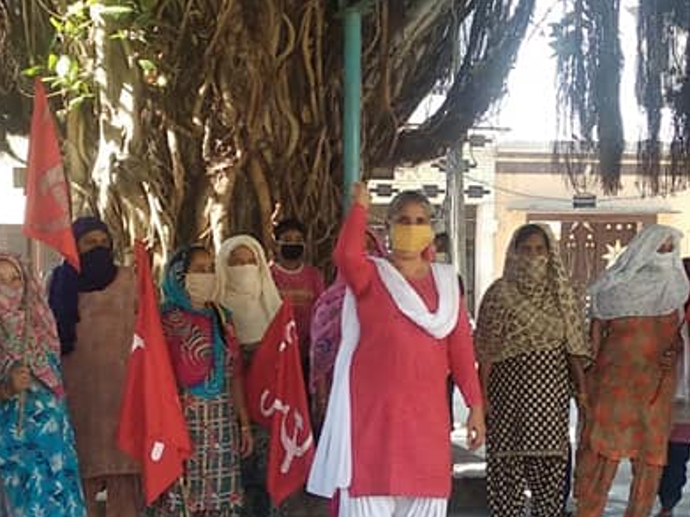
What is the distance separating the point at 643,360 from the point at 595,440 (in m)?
0.44

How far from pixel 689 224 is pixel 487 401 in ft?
73.3

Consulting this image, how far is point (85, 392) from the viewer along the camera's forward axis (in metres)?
5.02

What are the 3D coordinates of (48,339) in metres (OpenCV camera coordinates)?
(-1.01, 0.28, 4.13)

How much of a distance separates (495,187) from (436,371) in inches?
770

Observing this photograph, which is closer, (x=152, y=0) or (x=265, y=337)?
(x=265, y=337)

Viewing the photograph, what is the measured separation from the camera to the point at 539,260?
5.35 meters

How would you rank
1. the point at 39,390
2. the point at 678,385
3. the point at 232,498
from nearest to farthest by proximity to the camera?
the point at 39,390 → the point at 232,498 → the point at 678,385

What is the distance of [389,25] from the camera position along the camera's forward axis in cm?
767

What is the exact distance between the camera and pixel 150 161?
6928 millimetres

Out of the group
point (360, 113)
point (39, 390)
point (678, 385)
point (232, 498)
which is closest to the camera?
point (39, 390)

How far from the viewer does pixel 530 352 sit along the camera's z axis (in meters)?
5.33

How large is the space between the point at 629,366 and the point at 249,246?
188cm

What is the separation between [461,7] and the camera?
852 cm

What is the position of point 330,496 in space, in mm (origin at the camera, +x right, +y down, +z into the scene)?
(-53, 902, 4492)

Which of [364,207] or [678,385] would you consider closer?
[364,207]

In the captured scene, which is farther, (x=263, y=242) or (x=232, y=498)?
(x=263, y=242)

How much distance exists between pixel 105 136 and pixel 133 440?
2.86 m

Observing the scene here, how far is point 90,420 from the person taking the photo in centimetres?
500

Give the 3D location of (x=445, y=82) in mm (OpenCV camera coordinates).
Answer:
(714, -1236, 8684)

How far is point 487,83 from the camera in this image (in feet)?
28.8

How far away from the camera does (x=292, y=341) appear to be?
17.0 feet

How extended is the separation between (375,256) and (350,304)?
0.20 meters
